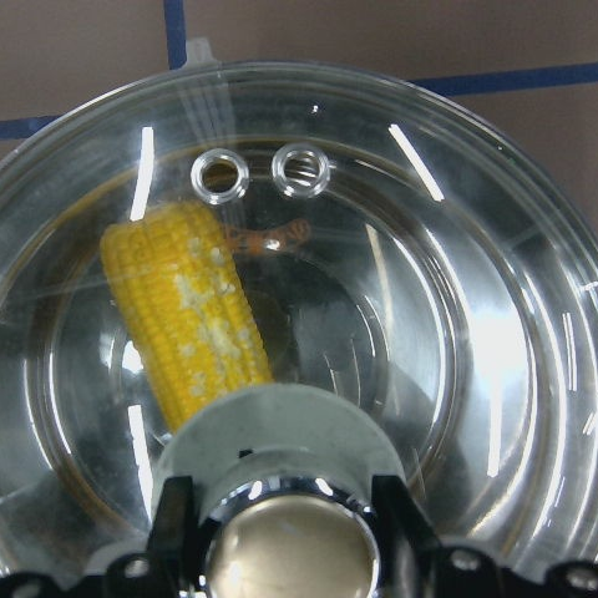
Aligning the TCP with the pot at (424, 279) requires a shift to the right.
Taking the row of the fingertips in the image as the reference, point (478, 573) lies below it.
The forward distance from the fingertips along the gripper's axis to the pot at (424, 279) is 0.090 metres.
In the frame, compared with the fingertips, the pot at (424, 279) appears higher.
